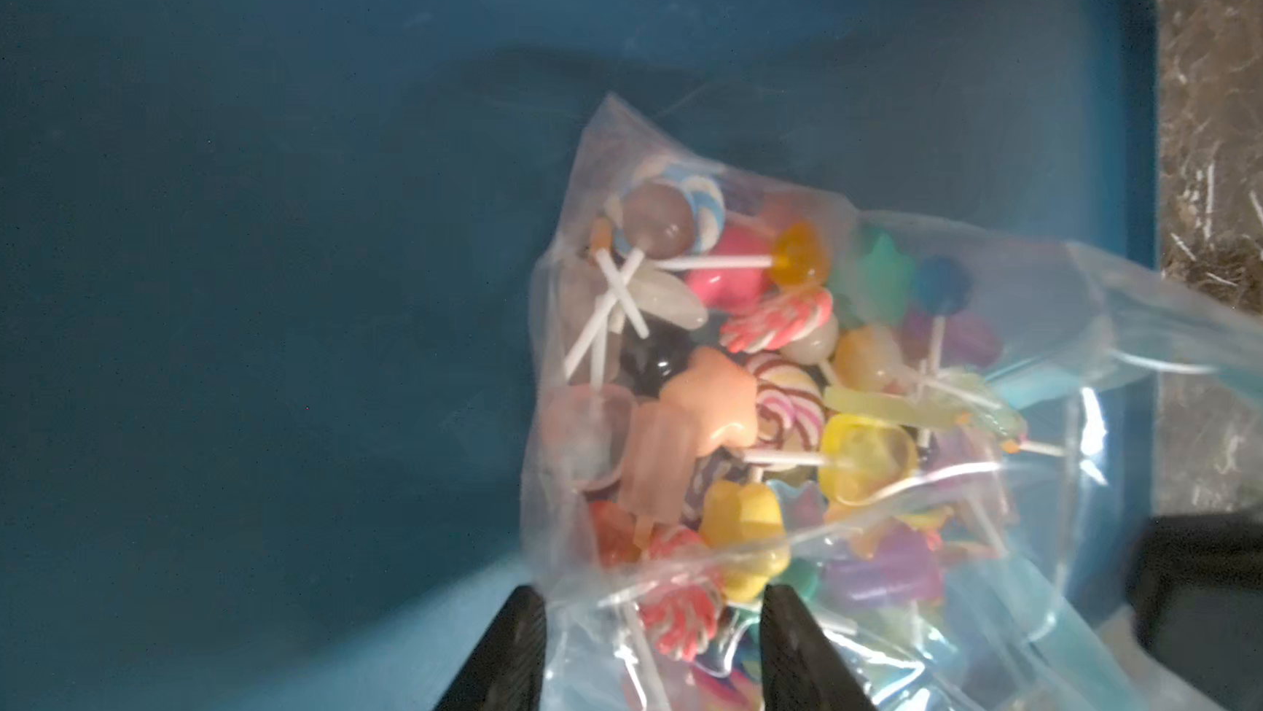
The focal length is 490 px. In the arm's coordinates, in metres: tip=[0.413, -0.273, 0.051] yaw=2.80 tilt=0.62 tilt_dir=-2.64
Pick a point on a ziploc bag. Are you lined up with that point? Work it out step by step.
Ziploc bag: pixel (758, 372)
Spot straight below the gripper: (645, 603)
Gap right in the image ≈ 0.029 m
Gap up in the image ≈ 0.042 m
Image right, in the arm's axes = (cos(yaw), sin(yaw)) = (cos(2.80), sin(2.80)) = (-0.942, 0.335)
Image up, in the arm's axes = (-sin(yaw), cos(yaw)) = (-0.335, -0.942)
Move = gap right × image right + gap up × image up = 0.029 × (-0.942, 0.335) + 0.042 × (-0.335, -0.942) = (-0.041, -0.030) m
Target = tip + move = (0.413, -0.273) + (-0.041, -0.030) = (0.372, -0.303) m
Length of the move = √((-0.041)² + (-0.030)²) = 0.051 m
Lined up (within 0.02 m)? 0.051 ≥ 0.02, so no
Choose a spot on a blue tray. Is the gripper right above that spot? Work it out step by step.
Blue tray: pixel (282, 98)
Spot straight below the gripper: (645, 603)
Gap right in the image ≈ -0.061 m
Gap up in the image ≈ 0.091 m
Image right, in the arm's axes = (cos(yaw), sin(yaw)) = (cos(2.80), sin(2.80)) = (-0.942, 0.335)
Image up, in the arm's axes = (-sin(yaw), cos(yaw)) = (-0.335, -0.942)
Move = gap right × image right + gap up × image up = -0.061 × (-0.942, 0.335) + 0.091 × (-0.335, -0.942) = (0.027, -0.106) m
Target = tip + move = (0.413, -0.273) + (0.027, -0.106) = (0.440, -0.379) m
Length of the move = √(0.027² + (-0.106)²) = 0.109 m
Lined up (within 0.02 m)? 0.109 ≥ 0.02, so no
